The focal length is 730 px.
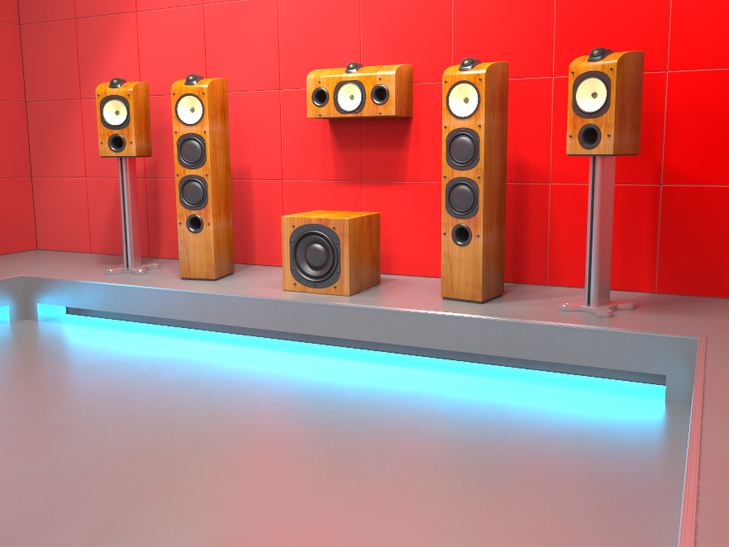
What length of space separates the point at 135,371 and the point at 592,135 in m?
2.13

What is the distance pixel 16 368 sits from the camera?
3.18 m

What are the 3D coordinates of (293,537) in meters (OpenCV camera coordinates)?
(-0.17, 0.63, 1.77)

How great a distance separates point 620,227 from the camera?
3404 mm

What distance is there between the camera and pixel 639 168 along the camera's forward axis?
3.33 meters

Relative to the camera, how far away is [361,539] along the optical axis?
1759 millimetres

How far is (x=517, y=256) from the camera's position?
3635mm

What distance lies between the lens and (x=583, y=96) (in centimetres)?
289

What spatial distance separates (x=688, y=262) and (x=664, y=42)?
3.22ft

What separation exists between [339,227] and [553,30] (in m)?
1.36

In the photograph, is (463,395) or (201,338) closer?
(463,395)

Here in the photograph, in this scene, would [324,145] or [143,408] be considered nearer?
[143,408]

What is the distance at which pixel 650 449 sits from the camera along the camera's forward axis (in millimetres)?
2263

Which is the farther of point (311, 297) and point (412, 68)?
point (412, 68)

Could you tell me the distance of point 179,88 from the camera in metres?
3.68

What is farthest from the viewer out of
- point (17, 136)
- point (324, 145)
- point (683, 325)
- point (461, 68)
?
point (17, 136)

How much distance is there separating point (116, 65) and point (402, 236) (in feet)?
7.09

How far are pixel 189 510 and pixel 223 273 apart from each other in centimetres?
209

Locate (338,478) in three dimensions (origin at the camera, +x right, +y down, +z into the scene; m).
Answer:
(-0.07, 0.58, 2.09)

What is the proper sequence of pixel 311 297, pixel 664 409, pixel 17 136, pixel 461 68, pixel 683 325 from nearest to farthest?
1. pixel 664 409
2. pixel 683 325
3. pixel 461 68
4. pixel 311 297
5. pixel 17 136

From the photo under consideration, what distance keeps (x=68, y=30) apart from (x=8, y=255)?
150cm

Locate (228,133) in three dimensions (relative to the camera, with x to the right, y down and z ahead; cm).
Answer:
(-72, -74, 388)

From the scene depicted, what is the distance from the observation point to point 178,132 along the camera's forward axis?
3719 millimetres
